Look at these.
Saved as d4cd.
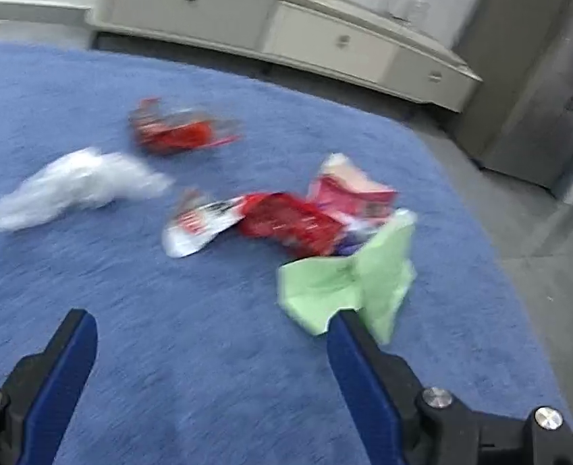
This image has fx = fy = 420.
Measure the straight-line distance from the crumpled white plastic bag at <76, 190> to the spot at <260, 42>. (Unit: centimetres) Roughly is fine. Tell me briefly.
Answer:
They're about 139cm apart.
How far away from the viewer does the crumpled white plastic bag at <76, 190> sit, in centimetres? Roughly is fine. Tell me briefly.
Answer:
About 22cm from the camera.
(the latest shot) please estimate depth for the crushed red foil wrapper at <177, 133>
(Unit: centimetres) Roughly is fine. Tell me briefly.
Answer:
It's 28cm away.
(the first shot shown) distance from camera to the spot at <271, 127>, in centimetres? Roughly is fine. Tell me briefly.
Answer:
Depth: 39cm.
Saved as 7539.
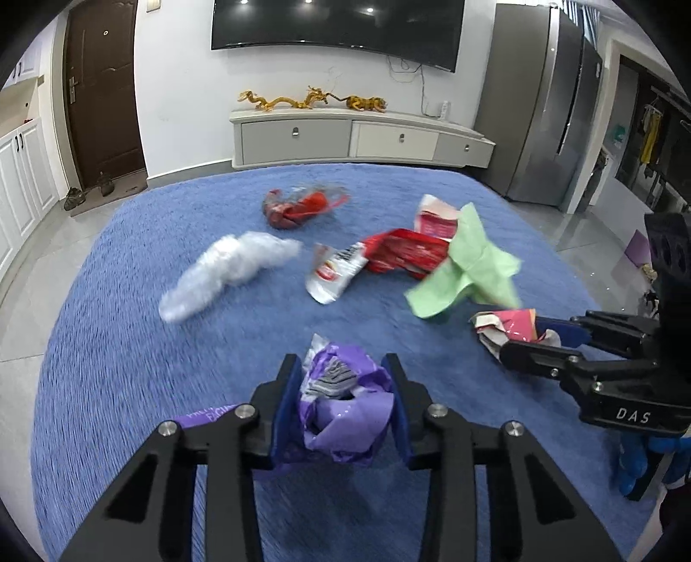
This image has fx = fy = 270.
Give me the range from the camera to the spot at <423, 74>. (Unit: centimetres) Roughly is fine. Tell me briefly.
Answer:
128cm or so.
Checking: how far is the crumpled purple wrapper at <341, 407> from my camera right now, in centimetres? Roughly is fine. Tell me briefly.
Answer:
The camera is 9cm from the crumpled purple wrapper at <341, 407>.
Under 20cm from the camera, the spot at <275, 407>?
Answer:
Yes.
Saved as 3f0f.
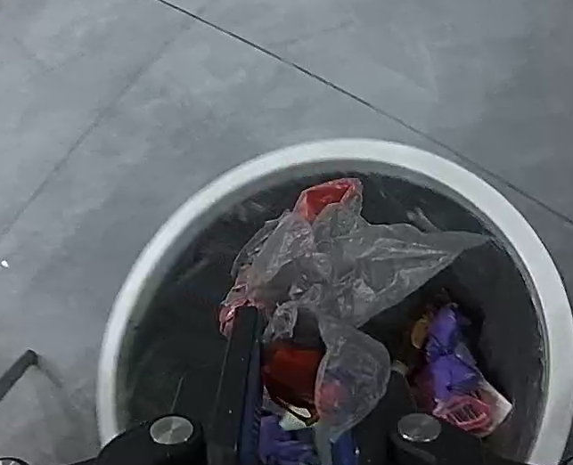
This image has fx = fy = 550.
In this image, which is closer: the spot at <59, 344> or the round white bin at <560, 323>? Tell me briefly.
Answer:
The round white bin at <560, 323> is closer.
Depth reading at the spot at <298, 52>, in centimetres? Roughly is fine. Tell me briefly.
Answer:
I'd estimate 70cm.
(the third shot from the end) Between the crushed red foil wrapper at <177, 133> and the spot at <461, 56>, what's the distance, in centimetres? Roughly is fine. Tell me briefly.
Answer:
Looks like 220cm.
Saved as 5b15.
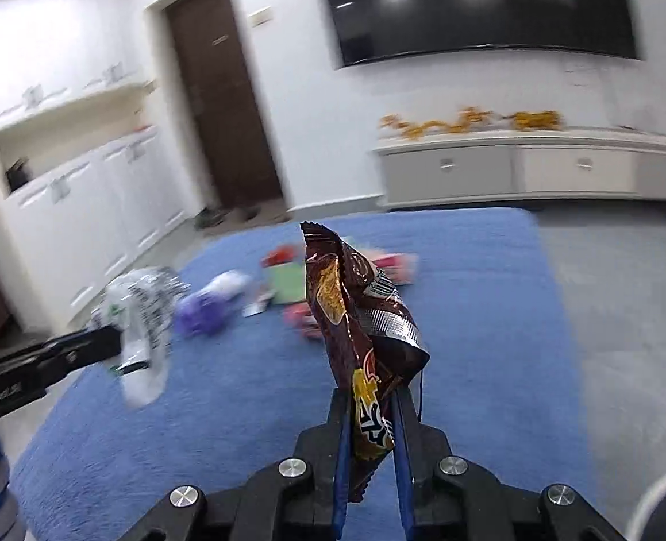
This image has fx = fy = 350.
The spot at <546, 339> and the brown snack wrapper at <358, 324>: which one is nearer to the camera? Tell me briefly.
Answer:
The brown snack wrapper at <358, 324>.
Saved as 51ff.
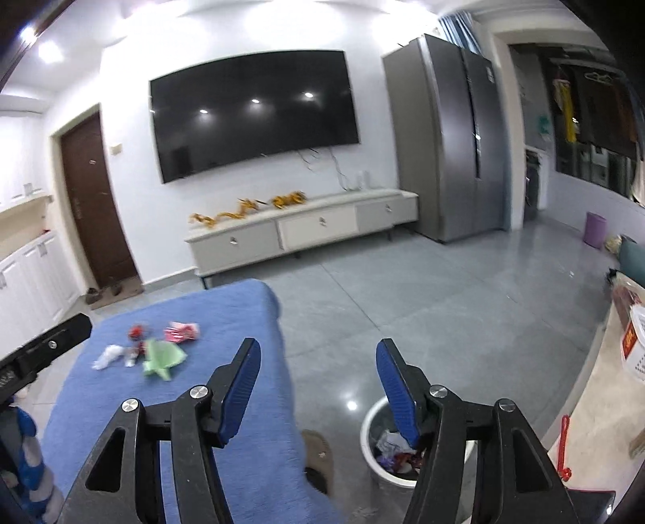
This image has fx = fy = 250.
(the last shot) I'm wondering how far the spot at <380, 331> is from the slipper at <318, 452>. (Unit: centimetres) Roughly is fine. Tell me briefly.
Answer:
About 63cm, straight-line.
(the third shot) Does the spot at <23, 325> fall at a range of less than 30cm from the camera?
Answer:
No.
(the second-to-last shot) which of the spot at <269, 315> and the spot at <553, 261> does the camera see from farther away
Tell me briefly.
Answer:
The spot at <553, 261> sits farther back.
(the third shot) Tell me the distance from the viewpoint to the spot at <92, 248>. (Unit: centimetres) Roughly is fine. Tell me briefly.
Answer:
Estimated at 70cm.
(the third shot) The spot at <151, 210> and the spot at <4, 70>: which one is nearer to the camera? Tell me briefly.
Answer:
The spot at <151, 210> sits closer.
